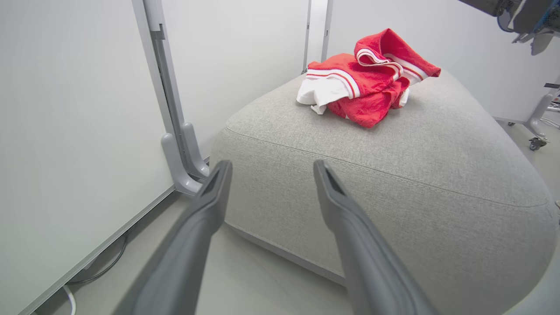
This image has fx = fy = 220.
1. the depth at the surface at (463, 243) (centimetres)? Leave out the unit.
25.5
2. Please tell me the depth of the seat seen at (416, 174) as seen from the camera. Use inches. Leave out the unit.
11.1
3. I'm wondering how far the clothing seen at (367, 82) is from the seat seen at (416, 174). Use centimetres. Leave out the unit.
16.0
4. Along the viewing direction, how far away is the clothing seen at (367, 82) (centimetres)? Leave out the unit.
34.4
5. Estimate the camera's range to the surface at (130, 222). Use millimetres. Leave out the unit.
538
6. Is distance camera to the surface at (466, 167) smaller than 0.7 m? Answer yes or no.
yes
